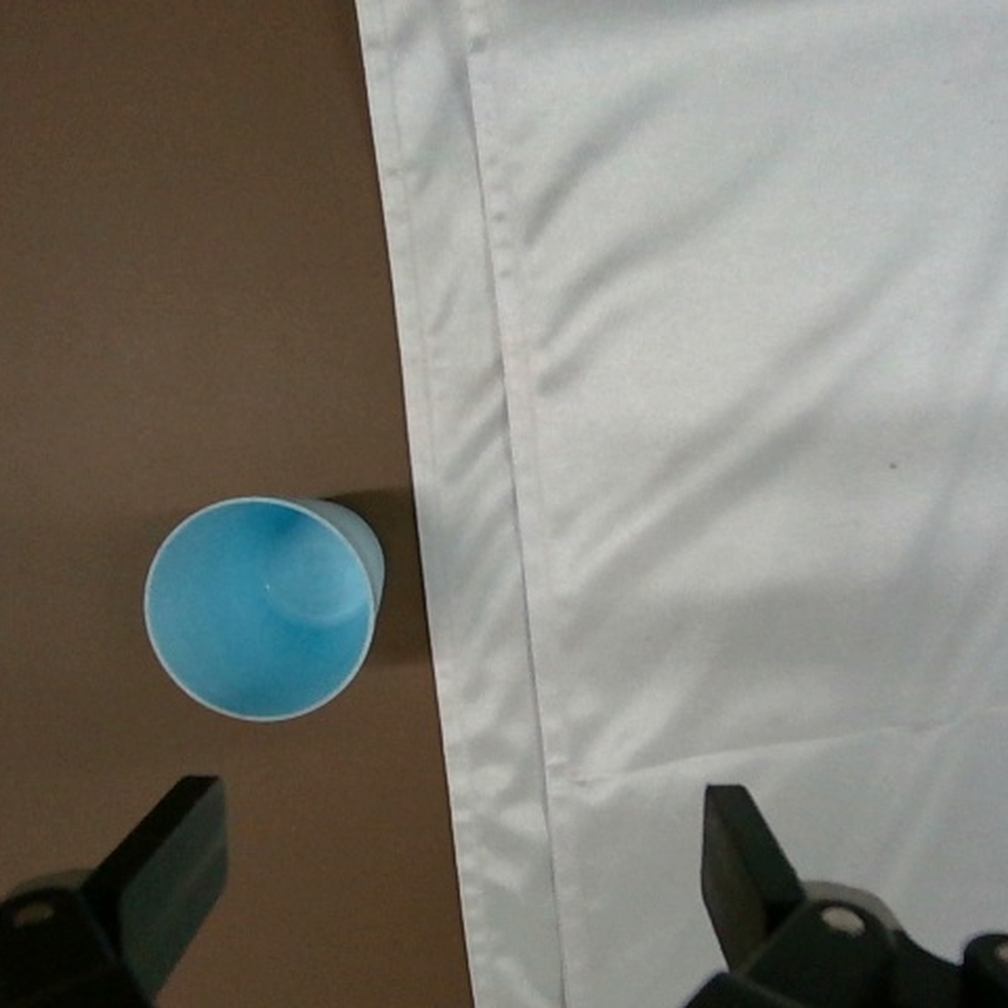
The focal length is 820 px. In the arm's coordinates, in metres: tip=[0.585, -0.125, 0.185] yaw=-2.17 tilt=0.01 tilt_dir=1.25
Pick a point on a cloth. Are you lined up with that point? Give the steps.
Cloth: pixel (788, 295)
Going straight down, the gripper lands at: (495, 618)
Error right in the image ≈ 0.123 m
Error up in the image ≈ 0.135 m
Image right, in the arm's axes = (cos(yaw), sin(yaw)) = (cos(-2.17), sin(-2.17)) = (-0.564, -0.826)
Image up, in the arm's axes = (-sin(yaw), cos(yaw)) = (0.826, -0.564)
Move = error right × image right + error up × image up = 0.123 × (-0.564, -0.826) + 0.135 × (0.826, -0.564) = (0.042, -0.178) m
New position = tip + move = (0.585, -0.125) + (0.042, -0.178) = (0.627, -0.303) m
Distance to move = √(0.042² + (-0.178)²) = 0.183 m
Lined up (within 0.02 m)? 0.183 ≥ 0.02, so no
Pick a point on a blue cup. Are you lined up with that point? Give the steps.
Blue cup: pixel (265, 586)
Going straight down, the gripper lands at: (495, 618)
Error right in the image ≈ -0.099 m
Error up in the image ≈ 0.016 m
Image right, in the arm's axes = (cos(yaw), sin(yaw)) = (cos(-2.17), sin(-2.17)) = (-0.564, -0.826)
Image up, in the arm's axes = (-sin(yaw), cos(yaw)) = (0.826, -0.564)
Move = error right × image right + error up × image up = -0.099 × (-0.564, -0.826) + 0.016 × (0.826, -0.564) = (0.069, 0.073) m
New position = tip + move = (0.585, -0.125) + (0.069, 0.073) = (0.654, -0.052) m
Distance to move = √(0.069² + 0.073²) = 0.100 m
Lined up (within 0.02 m)? 0.100 ≥ 0.02, so no
